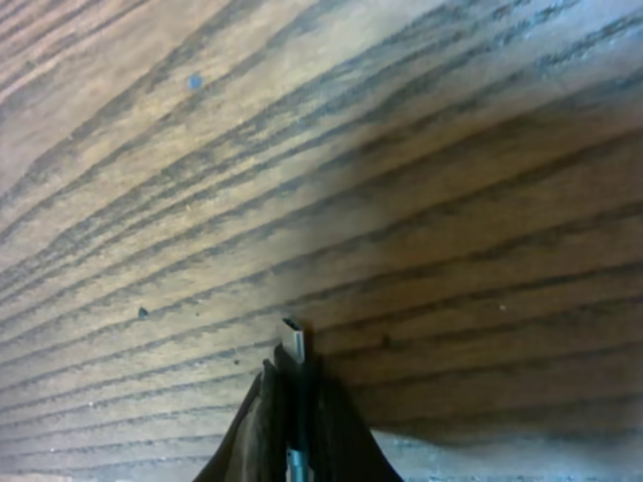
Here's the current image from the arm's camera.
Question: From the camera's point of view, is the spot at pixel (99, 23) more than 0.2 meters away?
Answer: No

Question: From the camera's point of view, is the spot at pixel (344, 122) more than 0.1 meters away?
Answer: No

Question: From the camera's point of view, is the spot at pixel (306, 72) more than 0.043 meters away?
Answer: Yes

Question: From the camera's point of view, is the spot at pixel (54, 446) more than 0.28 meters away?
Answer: No

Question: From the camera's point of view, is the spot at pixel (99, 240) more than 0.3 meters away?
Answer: No

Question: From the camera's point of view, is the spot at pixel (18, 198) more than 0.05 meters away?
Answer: Yes

